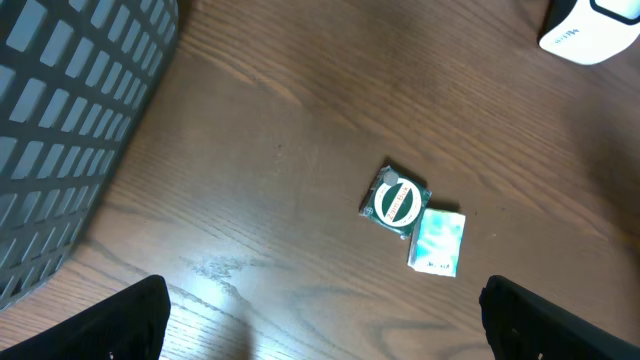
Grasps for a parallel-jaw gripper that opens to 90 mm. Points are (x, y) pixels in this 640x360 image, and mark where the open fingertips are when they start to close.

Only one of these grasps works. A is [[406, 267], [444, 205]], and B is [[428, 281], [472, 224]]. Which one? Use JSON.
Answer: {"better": "A", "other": "slips"}

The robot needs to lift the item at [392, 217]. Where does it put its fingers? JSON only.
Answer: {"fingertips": [[397, 247], [432, 187]]}

